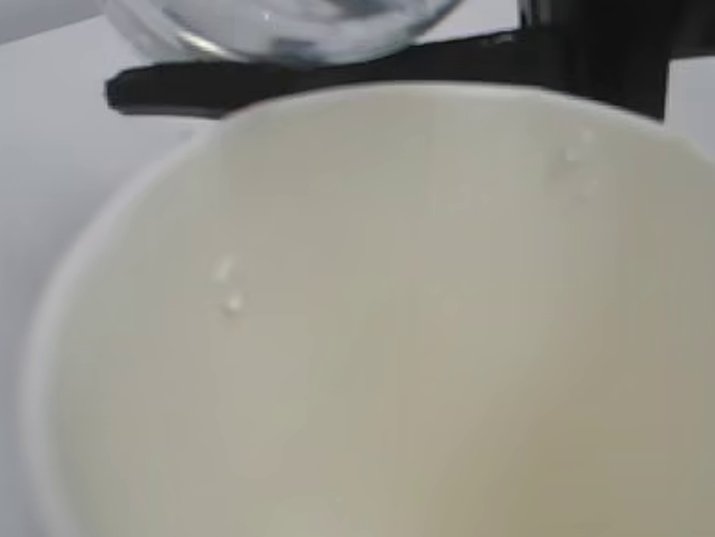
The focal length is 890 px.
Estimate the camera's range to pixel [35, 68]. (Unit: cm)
38.0
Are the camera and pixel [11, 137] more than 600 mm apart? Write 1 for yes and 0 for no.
0
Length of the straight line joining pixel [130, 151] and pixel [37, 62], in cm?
8.6
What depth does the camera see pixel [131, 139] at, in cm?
33.6
